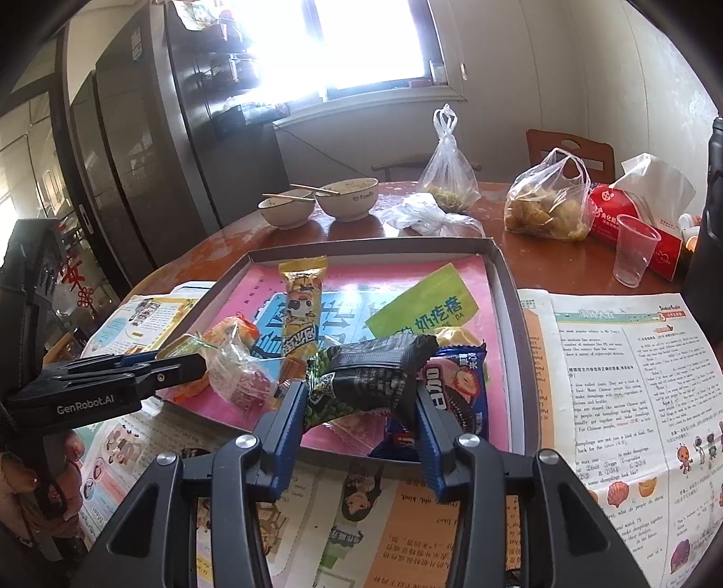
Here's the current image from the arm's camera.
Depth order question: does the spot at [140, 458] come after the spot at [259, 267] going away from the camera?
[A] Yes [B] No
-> B
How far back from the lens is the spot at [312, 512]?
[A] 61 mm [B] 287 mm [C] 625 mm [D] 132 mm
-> D
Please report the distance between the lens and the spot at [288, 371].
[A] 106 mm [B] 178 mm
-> B
